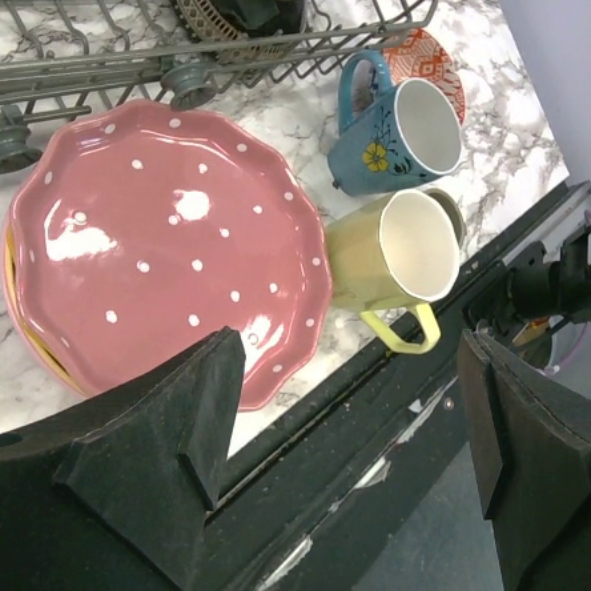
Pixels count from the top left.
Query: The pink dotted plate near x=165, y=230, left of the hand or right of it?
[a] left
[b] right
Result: a
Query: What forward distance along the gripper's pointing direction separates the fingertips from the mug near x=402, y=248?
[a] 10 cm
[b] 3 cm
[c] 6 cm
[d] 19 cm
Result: d
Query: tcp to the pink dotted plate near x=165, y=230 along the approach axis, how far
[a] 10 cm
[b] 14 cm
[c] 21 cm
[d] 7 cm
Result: b
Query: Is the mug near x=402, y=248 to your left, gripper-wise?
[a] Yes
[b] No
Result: b
